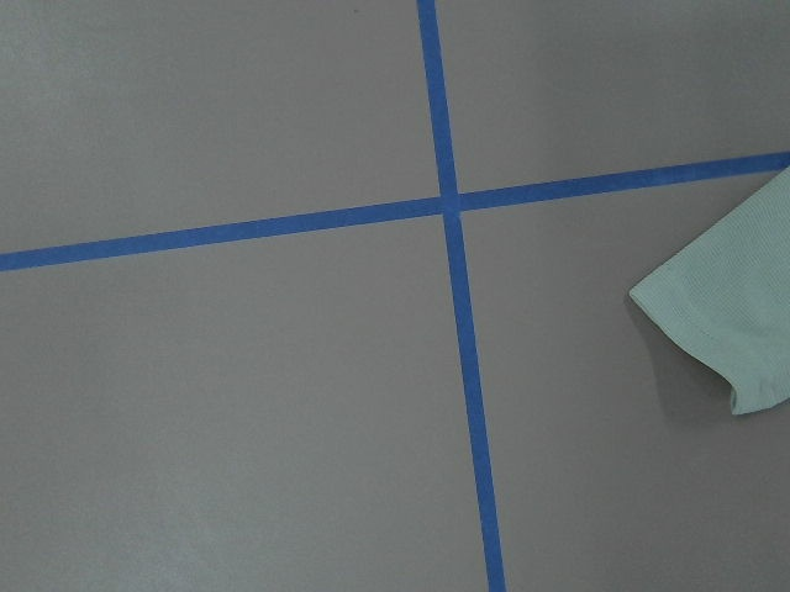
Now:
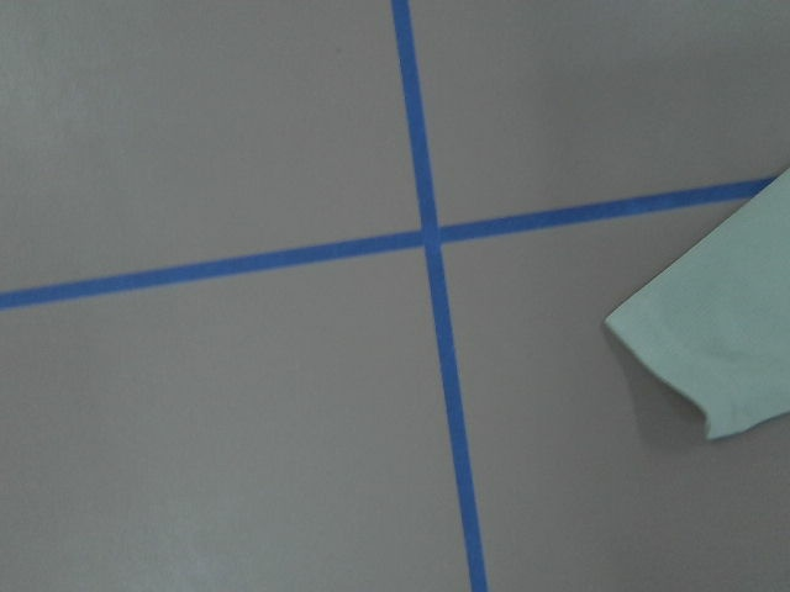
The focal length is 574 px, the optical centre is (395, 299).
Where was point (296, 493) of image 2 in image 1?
[333, 391]
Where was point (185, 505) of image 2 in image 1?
[211, 396]
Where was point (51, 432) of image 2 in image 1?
[67, 309]
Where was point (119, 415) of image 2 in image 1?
[143, 294]
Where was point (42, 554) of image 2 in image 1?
[51, 441]
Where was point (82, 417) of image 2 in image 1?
[101, 295]
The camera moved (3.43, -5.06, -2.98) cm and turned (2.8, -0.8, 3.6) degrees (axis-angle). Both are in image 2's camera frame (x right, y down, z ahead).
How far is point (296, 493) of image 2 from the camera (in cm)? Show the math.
In image 1: (333, 391)
Lens distortion: small
With the camera's turn undone = (333, 391) rotated by (-2.8, 0.8, -3.6) degrees = (347, 423)
Shift in y = 423 - 493 = -70 px
Pixels from centre = 423 - 299 = 124 px
Depth = (focal length × move down - pixels from centre × move ahead) / shift = (574 × (-5.06) - 124 × (-2.98)) / (-70) = (-2904.44 - (-369.52)) / (-70) = -2534.92 / (-70) = 36.2 cm
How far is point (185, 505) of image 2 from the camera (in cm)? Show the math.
In image 1: (211, 396)
Lens distortion: small
With the camera's turn undone = (211, 396) rotated by (-2.8, 0.8, -3.6) degrees = (225, 436)
Shift in y = 436 - 505 = -69 px
Pixels from centre = 436 - 299 = 137 px
Depth = (focal length × move down - pixels from centre × move ahead) / shift = (574 × (-5.06) - 137 × (-2.98)) / (-69) = (-2904.44 - (-408.26)) / (-69) = -2496.18 / (-69) = 36.2 cm
